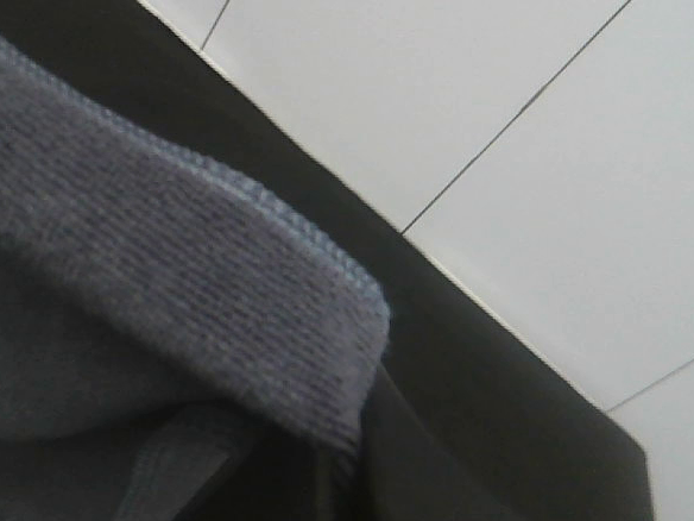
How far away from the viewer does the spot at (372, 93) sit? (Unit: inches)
28.5
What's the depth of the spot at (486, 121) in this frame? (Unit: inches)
27.4
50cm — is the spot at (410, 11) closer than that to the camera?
Nope.
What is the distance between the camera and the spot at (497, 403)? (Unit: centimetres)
70.0
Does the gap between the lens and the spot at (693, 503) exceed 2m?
Nope.
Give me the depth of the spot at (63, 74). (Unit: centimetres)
59.4
